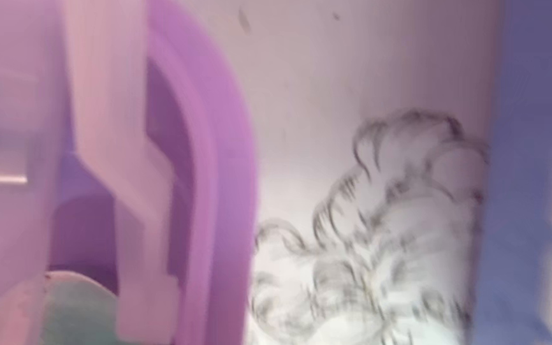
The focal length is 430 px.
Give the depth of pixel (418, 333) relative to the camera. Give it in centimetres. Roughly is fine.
Roughly 16 centimetres.
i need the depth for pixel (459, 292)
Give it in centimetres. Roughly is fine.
About 16 centimetres from the camera.
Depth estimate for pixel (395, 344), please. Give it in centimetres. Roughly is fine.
The depth is 16 centimetres.
